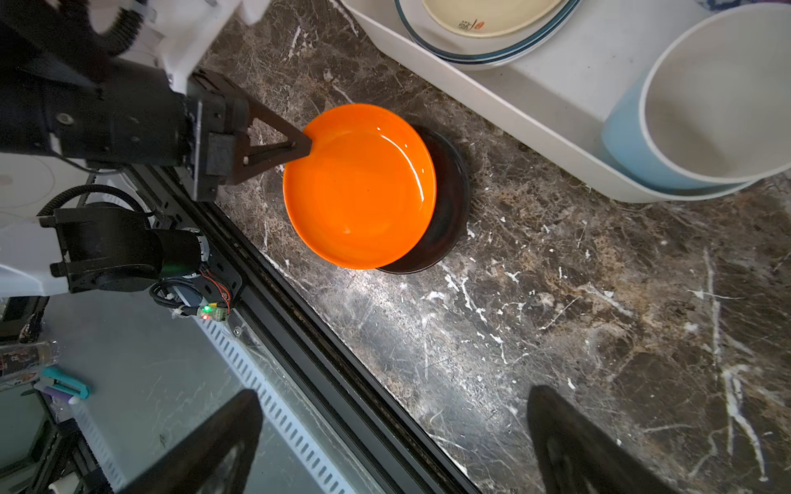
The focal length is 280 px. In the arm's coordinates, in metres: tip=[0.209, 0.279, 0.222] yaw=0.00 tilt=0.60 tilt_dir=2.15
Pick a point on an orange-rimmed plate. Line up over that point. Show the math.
Orange-rimmed plate: pixel (361, 187)
Where the gripper would land: (462, 300)
Offset right in the picture ≈ -0.096 m
Offset up in the picture ≈ 0.109 m
Picture right, in the arm's axes = (cos(yaw), sin(yaw)) = (cos(0.00), sin(0.00)) = (1.000, 0.000)
Picture up, in the arm's axes = (-sin(yaw), cos(yaw)) = (0.000, 1.000)
Move = offset right × picture right + offset up × picture up = -0.096 × (1.000, 0.000) + 0.109 × (0.000, 1.000) = (-0.096, 0.109) m
New position = tip + move = (0.209, 0.279) + (-0.096, 0.109) = (0.113, 0.388) m
Distance to move = √((-0.096)² + 0.109²) = 0.145 m
Lined up to begin with (within 0.02 m)? 0.145 ≥ 0.02, so no
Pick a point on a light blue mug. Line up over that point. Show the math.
Light blue mug: pixel (696, 129)
Where the gripper would land: (462, 300)
Offset right in the picture ≈ 0.180 m
Offset up in the picture ≈ 0.135 m
Picture right, in the arm's axes = (cos(yaw), sin(yaw)) = (cos(0.00), sin(0.00)) = (1.000, 0.000)
Picture up, in the arm's axes = (-sin(yaw), cos(yaw)) = (0.000, 1.000)
Move = offset right × picture right + offset up × picture up = 0.180 × (1.000, 0.000) + 0.135 × (0.000, 1.000) = (0.180, 0.135) m
New position = tip + move = (0.209, 0.279) + (0.180, 0.135) = (0.389, 0.414) m
Distance to move = √(0.180² + 0.135²) = 0.225 m
Lined up to begin with (within 0.02 m)? 0.225 ≥ 0.02, so no
